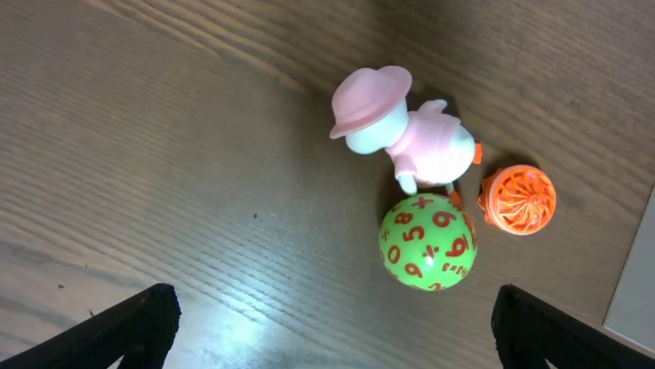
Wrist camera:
(1) Is the pink toy at [433, 150] inside 6.3 centimeters of the manipulator's finger tips? Answer yes or no.
Solution: no
(2) Is the orange toy at [517, 200] inside 8 centimeters of the manipulator's finger tips? Answer yes or no.
Solution: no
